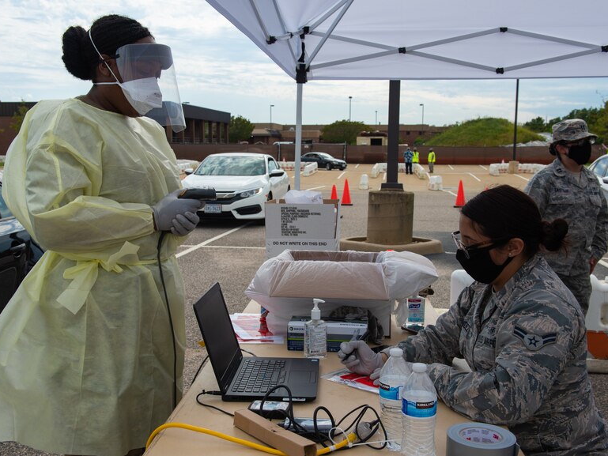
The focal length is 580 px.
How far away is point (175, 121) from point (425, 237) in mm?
8975

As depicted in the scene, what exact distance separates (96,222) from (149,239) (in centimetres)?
28

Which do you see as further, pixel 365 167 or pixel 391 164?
pixel 365 167

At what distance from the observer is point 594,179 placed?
4347 millimetres

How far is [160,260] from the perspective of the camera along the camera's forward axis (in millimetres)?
2384

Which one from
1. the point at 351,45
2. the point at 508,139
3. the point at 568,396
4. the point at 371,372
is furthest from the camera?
the point at 508,139

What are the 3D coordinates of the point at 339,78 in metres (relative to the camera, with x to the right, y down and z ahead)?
(0.39, -1.64, 6.36)

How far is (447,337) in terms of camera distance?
8.46ft

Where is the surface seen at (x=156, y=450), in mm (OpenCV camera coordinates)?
(-455, 690, 1789)

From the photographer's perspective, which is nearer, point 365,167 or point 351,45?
point 351,45

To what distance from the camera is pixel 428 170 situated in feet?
129

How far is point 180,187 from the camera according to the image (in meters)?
2.59

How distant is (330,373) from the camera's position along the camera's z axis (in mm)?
2479

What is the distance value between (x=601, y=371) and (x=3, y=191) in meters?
4.32

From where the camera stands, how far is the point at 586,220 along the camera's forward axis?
4210mm

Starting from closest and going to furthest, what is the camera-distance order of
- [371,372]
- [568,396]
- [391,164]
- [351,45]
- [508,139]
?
[568,396]
[371,372]
[351,45]
[391,164]
[508,139]

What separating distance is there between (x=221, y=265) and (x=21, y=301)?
6.07 m

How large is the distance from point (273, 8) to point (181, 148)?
4614cm

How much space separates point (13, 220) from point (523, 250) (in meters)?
3.60

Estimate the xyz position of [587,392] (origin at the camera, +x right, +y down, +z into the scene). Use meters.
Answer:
(1.02, 0.59, 2.08)

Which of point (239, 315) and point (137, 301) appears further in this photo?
point (239, 315)

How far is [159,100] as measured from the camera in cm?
238

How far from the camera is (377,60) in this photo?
609cm
